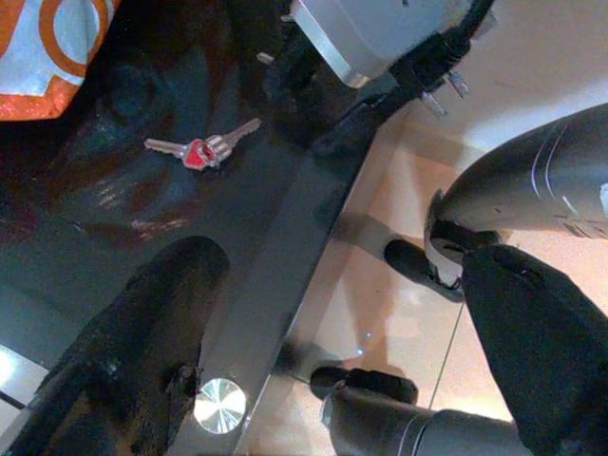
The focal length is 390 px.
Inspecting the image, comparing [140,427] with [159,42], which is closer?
[140,427]

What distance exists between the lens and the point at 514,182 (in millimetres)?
309

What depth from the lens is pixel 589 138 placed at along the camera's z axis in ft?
0.796

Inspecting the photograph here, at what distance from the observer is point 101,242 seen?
24.3 centimetres

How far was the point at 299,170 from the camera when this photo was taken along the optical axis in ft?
0.803

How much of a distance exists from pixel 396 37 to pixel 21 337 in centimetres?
26.1

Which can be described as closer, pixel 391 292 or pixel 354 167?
pixel 354 167

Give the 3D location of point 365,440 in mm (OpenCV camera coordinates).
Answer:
(49, 182, 331)

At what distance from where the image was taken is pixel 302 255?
233 millimetres

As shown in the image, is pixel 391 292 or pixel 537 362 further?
pixel 391 292

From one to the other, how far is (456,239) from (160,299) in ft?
1.414

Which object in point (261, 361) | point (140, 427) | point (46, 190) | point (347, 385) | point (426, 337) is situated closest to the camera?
point (140, 427)

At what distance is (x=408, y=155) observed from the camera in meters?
0.932

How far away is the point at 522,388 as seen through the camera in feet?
0.254

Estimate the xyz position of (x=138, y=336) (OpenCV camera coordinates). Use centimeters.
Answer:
(-2.8, 1.8, 6.3)

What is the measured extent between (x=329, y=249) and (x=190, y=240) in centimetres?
16.8

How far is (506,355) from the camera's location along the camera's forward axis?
0.082 metres

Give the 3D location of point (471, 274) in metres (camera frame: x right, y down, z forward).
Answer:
(0.041, 0.012, 0.097)

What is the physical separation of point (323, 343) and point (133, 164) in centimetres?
67.6

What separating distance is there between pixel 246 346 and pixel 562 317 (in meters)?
0.180

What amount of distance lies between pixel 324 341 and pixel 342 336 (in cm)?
4.3

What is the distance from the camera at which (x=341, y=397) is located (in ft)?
1.379

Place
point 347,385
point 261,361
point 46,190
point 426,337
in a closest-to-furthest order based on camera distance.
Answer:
point 261,361
point 46,190
point 347,385
point 426,337
